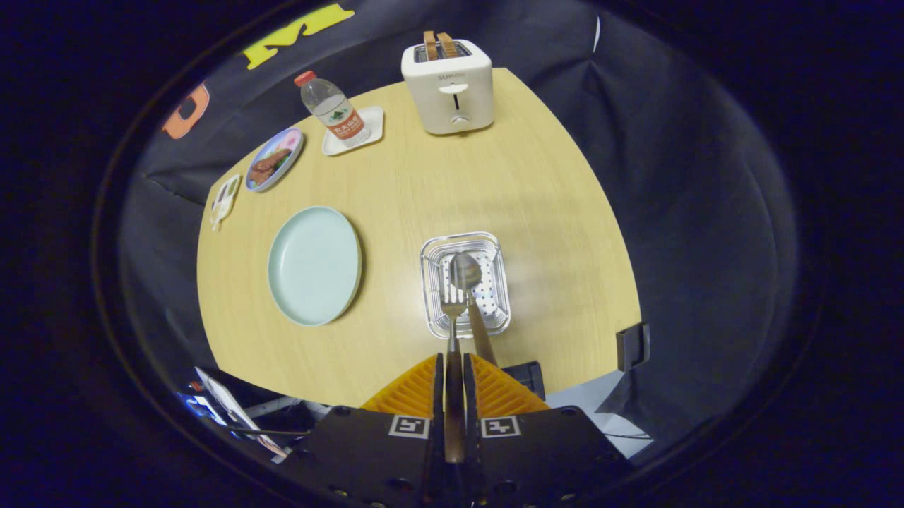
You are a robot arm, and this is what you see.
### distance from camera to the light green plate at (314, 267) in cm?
32 cm.

